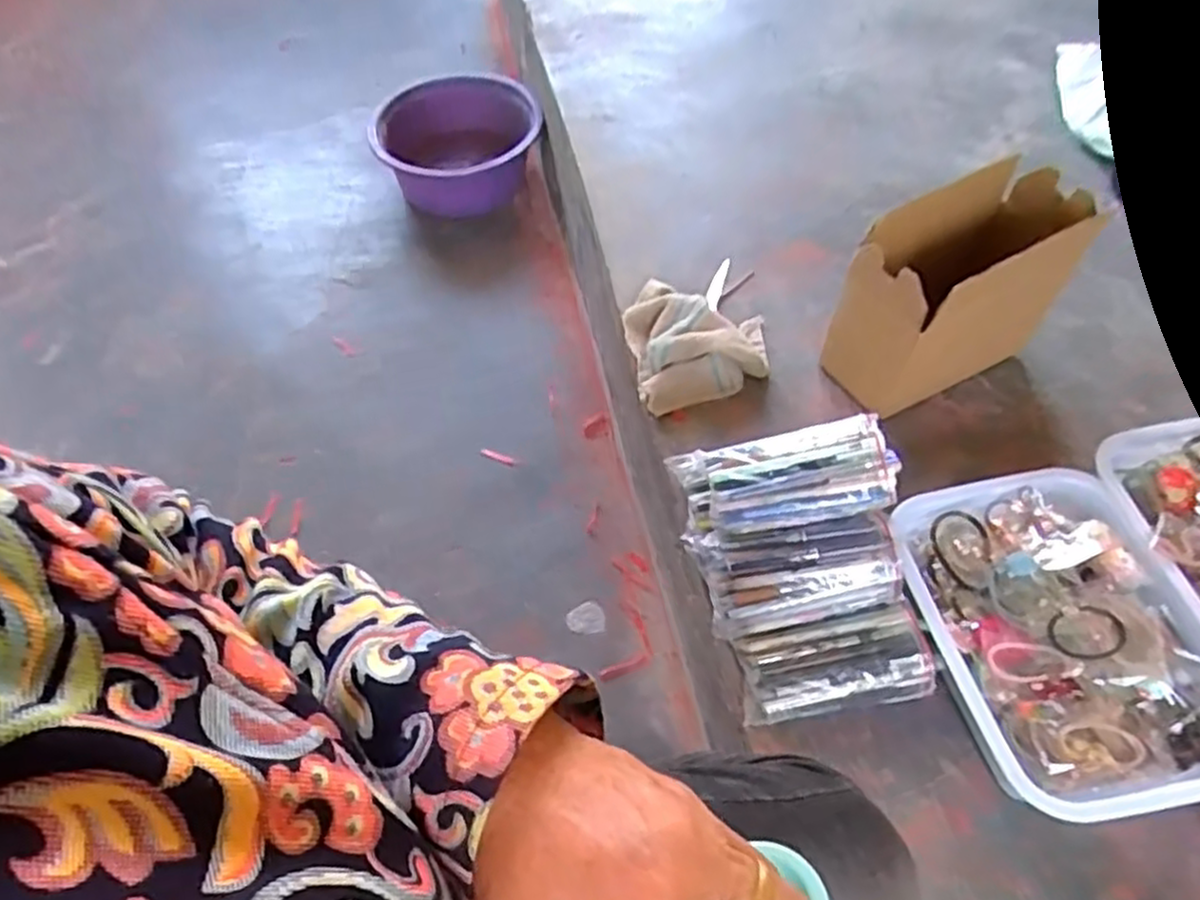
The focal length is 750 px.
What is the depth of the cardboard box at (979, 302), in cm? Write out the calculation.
Opposite edges: (819, 358), (1104, 215)
Real size ~ 32.3 cm
Size in pixels = sqrt((1104 - 819)**2 + (358 - 215)**2) = 319 px
Distance from the camera = focal length * real size / size in pixels = 750 * 32.3 / 319 = 75.9 cm
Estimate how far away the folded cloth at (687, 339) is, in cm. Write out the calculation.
Opposite edges: (627, 344), (765, 345)
Real size ~ 15.6 cm
Size in pixels = sqrt((765 - 627)**2 + (345 - 344)**2) = 138 px
Distance from the camera = focal length * real size / size in pixels = 750 * 15.6 / 138 = 84.8 cm
